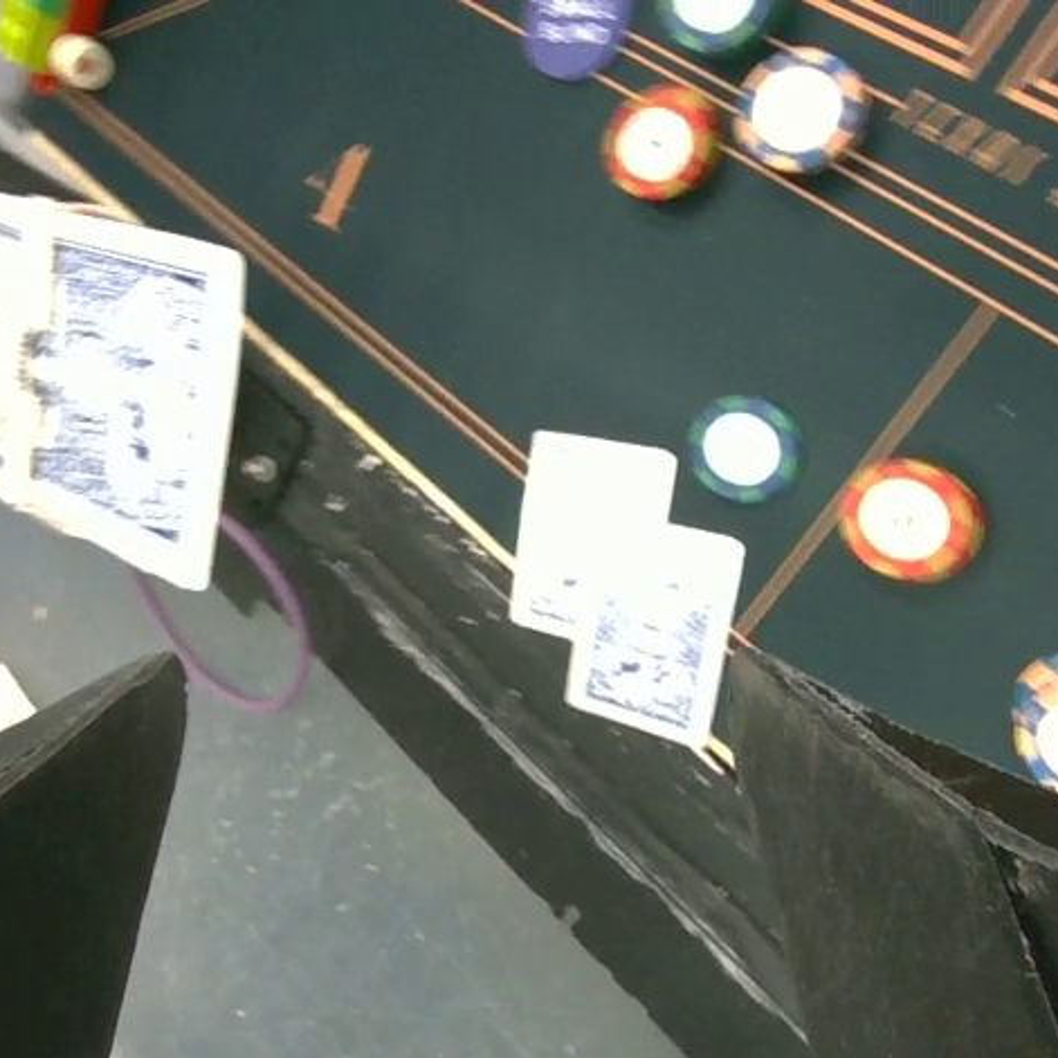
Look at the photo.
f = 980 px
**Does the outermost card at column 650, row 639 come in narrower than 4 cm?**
No

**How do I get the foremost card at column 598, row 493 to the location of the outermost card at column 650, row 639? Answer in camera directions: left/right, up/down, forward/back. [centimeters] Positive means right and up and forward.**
[2.1, -6.2, -0.8]

